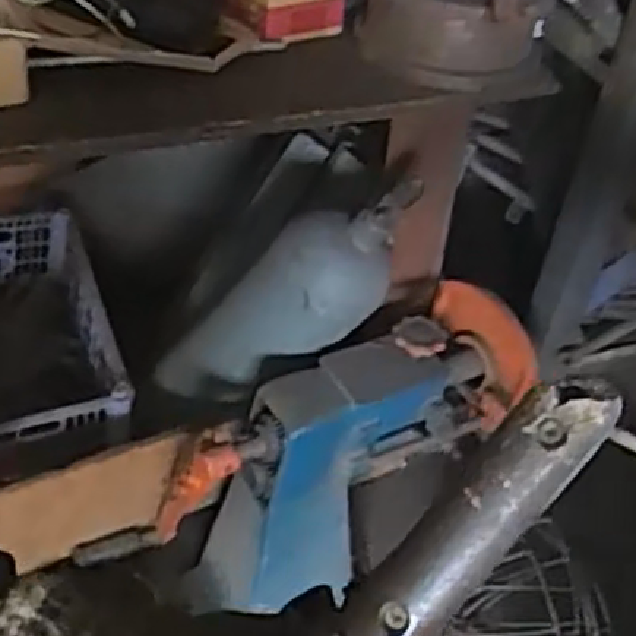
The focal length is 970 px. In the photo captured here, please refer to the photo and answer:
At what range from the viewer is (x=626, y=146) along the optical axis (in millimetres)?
1108

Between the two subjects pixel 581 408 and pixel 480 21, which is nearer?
pixel 581 408

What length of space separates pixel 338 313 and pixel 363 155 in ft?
0.792

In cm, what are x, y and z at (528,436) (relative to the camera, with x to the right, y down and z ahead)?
(6.1, 3.4, 28.7)

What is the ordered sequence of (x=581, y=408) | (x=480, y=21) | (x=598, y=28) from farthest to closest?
(x=598, y=28), (x=480, y=21), (x=581, y=408)

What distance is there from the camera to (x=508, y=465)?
28.8 cm

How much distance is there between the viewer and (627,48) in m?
1.060

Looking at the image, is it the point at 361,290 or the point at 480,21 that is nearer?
the point at 480,21

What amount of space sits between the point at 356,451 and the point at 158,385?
35.2 centimetres

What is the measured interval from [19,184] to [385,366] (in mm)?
867

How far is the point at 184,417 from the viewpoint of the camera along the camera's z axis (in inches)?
54.20

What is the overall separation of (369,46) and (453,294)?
0.385 meters

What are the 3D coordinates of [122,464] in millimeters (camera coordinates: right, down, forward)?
(-249, 185, 1237)

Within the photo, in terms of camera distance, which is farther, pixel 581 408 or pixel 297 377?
pixel 297 377

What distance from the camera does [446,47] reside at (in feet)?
3.485

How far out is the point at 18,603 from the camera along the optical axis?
0.319 m

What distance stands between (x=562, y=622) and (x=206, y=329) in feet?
2.081

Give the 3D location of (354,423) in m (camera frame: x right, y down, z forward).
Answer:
(0.044, 0.128, 1.198)

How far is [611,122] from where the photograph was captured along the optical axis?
108.8 centimetres

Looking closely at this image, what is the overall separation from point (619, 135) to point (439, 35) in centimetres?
23.3

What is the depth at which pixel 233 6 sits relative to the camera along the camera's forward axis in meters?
1.116

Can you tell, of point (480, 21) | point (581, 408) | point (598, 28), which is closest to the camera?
point (581, 408)

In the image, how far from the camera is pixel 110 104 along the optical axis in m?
0.956
